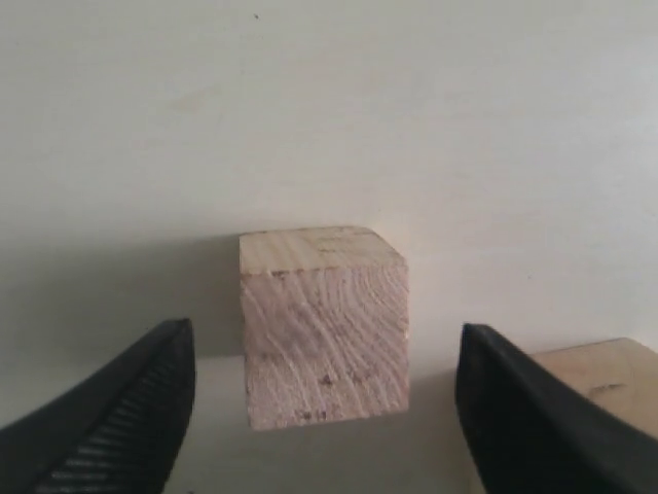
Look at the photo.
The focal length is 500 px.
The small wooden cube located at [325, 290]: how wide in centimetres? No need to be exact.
5 centimeters.
